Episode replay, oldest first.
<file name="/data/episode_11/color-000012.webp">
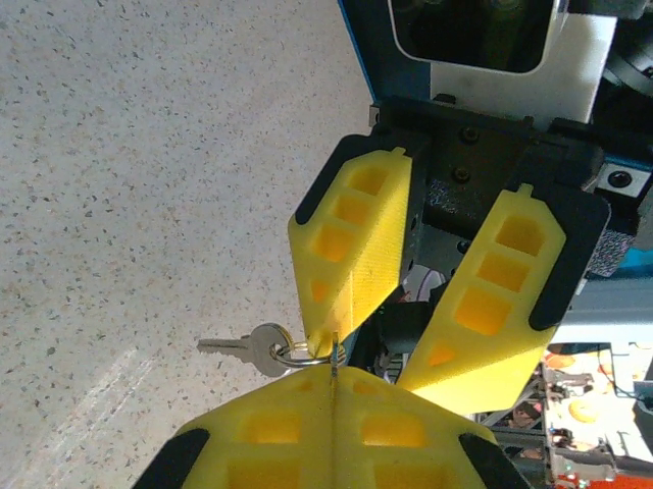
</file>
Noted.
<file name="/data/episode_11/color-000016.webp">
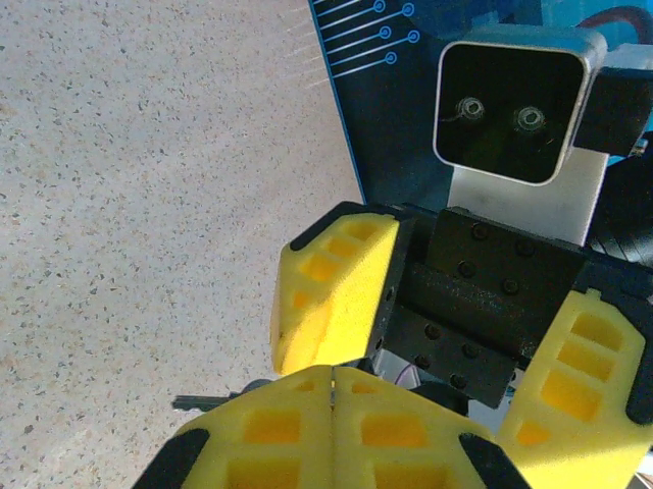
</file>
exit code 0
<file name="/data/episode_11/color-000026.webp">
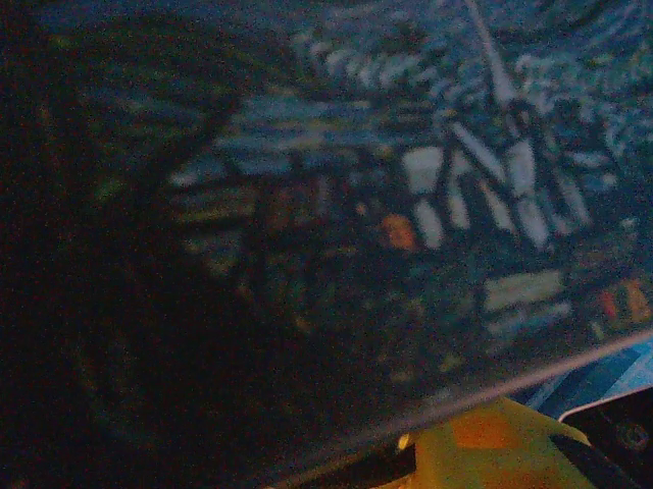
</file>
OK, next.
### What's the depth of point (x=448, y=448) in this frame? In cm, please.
Somewhere near 5.8 cm.

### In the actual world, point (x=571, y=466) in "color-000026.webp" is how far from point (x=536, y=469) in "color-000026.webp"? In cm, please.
I get 0.5 cm.

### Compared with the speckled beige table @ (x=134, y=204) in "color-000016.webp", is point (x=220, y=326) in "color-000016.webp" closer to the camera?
no

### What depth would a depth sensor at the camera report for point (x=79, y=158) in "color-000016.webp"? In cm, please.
Depth: 22.3 cm.

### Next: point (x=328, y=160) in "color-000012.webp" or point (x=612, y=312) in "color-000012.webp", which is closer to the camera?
Point (x=328, y=160) in "color-000012.webp" is closer.

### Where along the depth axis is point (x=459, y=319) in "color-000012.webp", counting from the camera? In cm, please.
Approximately 10.0 cm.

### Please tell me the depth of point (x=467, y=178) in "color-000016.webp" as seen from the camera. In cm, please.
15.1 cm from the camera.

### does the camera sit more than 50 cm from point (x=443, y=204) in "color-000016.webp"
yes

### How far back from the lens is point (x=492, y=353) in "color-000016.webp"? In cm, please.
Roughly 14.5 cm.

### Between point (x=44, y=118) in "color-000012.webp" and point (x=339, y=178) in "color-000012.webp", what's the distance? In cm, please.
Best guess: 16.8 cm.

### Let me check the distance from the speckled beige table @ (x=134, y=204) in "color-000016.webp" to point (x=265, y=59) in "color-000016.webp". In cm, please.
Around 26.1 cm, point to point.

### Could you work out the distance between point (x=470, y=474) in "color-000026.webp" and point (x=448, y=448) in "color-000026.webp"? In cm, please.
Estimated: 0.4 cm.

